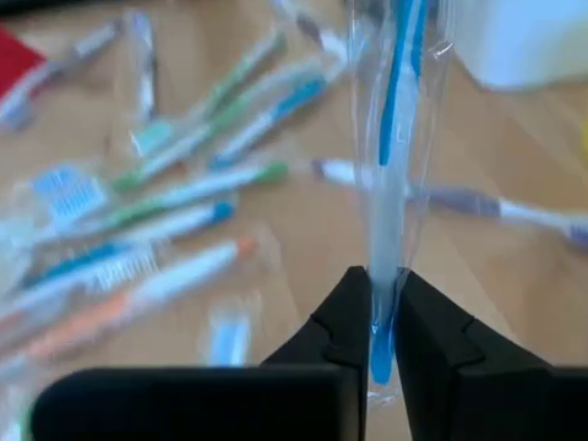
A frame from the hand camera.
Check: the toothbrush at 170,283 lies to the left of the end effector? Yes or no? Yes.
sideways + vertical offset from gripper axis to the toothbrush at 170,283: It's 10.3 centimetres to the left and 5.0 centimetres down.
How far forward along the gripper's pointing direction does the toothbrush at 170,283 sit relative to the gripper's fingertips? 8.8 centimetres along the approach axis.
